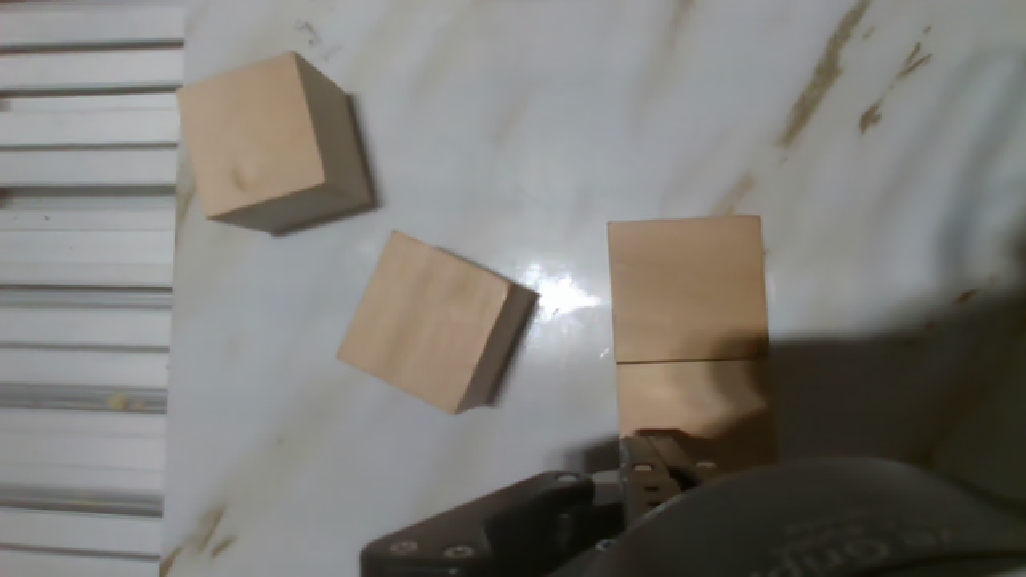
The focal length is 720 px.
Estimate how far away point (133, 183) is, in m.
0.325
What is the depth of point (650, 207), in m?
0.292
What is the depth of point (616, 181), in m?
0.294
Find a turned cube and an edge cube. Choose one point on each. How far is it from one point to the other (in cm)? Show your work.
Turned cube: at (433, 321), depth ≈ 25.2 cm
Edge cube: at (263, 143), depth ≈ 26.2 cm
Offset across the image ≈ 8.9 cm
Depth offset = 26.2 − 25.2 = 1.0 cm
Total distance = √(offset across the image² + depth offset²) = √(8.9² + 1.0²) = 9.0 cm
